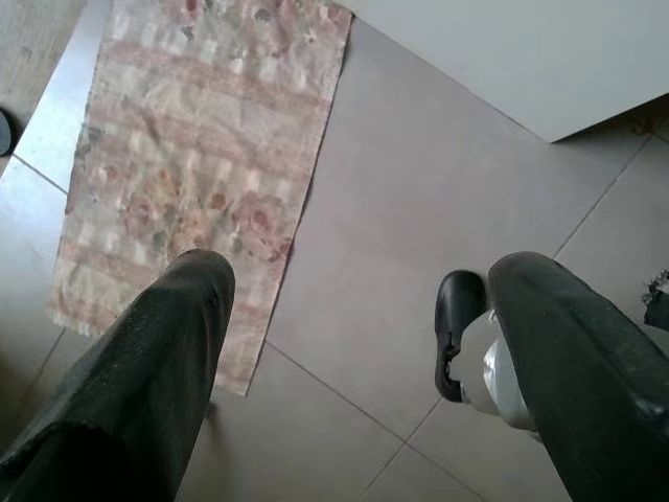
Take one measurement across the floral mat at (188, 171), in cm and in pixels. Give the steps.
Real size: about 38.1 cm
Edges: (79, 142), (304, 203)
Size in the image = sqrt((304 - 79)^2 + (203 - 142)^2) = 233 px
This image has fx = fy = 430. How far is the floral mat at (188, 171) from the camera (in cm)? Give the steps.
Depth = focal length * real size / size in the image = 430 * 38.1 / 233 = 70.3 cm
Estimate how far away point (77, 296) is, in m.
0.707
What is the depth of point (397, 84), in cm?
61.2
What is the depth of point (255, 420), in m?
0.696
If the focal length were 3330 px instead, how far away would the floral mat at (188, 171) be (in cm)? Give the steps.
Depth = focal length * real size / size in the image = 3330 * 38.1 / 233 = 544.5 cm
